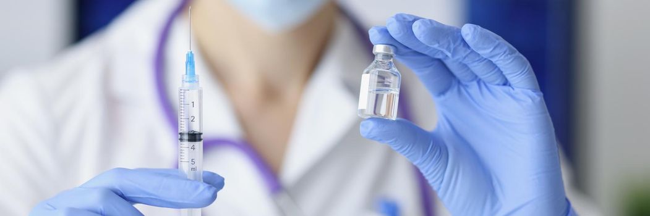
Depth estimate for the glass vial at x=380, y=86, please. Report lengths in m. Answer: Somewhere near 0.550 m.
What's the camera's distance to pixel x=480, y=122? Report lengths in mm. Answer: Close to 608 mm.
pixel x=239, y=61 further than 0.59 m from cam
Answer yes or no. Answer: Yes.
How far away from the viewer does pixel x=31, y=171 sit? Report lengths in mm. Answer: Estimated at 708 mm.
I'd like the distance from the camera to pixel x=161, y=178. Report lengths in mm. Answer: I'd say 557 mm.
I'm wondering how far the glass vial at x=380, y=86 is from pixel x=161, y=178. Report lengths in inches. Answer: My estimate is 5.5 in.
